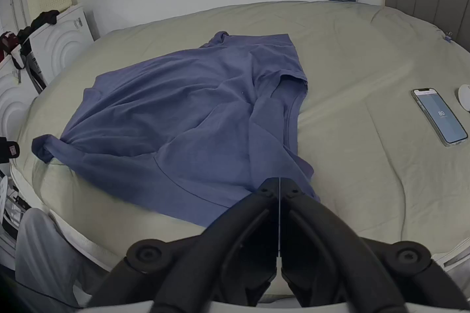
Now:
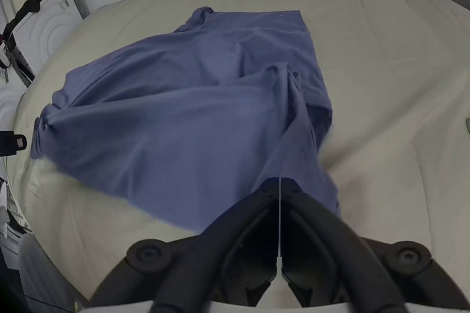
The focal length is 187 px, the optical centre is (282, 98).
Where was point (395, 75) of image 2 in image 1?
[352, 67]
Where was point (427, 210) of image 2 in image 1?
[378, 133]
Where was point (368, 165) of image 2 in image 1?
[332, 108]
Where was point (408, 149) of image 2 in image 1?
[359, 102]
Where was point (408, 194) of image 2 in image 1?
[361, 123]
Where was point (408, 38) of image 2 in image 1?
[365, 46]
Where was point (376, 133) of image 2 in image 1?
[337, 94]
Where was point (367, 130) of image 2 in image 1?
[331, 92]
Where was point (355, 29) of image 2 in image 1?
[326, 43]
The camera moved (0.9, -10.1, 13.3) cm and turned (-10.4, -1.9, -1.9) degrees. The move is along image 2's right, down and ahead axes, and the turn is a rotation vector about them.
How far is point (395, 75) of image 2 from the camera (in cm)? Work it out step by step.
In image 1: (352, 67)
Lens distortion: too large to triangulate
Depth ~ 23.6 cm
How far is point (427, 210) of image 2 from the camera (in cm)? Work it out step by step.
In image 1: (378, 133)
Lens distortion: too large to triangulate
Depth ~ 12.8 cm
